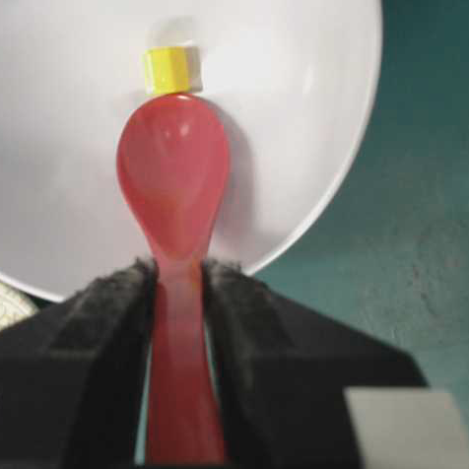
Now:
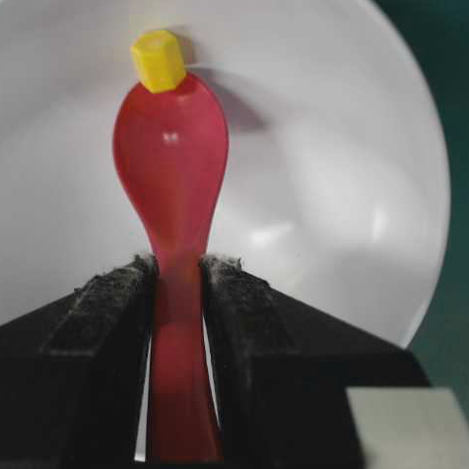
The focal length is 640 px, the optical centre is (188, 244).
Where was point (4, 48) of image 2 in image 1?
out of view
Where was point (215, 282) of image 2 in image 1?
on the gripper
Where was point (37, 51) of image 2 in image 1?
out of view
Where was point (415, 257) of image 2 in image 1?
[353, 68]
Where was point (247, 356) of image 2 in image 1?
on the gripper
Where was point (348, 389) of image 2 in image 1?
on the gripper
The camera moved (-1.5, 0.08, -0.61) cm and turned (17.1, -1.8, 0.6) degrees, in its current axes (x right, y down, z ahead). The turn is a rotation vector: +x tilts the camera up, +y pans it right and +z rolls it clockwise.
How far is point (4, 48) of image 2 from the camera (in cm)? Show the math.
Match in image 1: out of view, so can't triangulate
Depth ≈ 18.4 cm
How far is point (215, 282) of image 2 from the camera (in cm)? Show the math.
Match in image 1: it moves with the camera, so can't triangulate
Depth ≈ 12.8 cm
